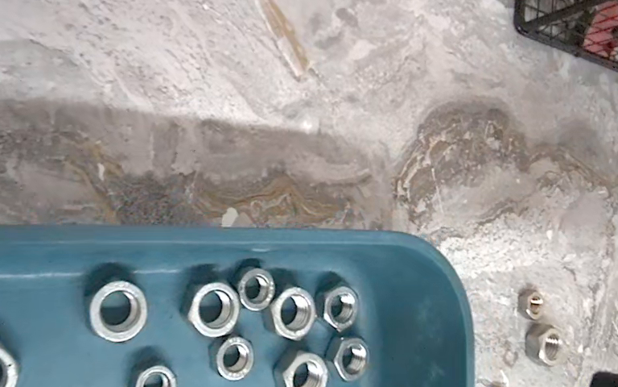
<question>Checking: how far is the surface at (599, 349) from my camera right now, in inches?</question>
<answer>15.9 inches</answer>
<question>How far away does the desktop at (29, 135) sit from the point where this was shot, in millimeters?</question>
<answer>216 millimeters</answer>
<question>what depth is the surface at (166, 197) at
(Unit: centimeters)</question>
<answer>24.3 centimeters</answer>
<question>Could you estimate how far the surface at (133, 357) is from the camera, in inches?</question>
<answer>9.1 inches</answer>
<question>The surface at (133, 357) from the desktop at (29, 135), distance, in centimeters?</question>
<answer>9.7 centimeters</answer>
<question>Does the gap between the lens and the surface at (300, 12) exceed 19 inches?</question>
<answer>no</answer>
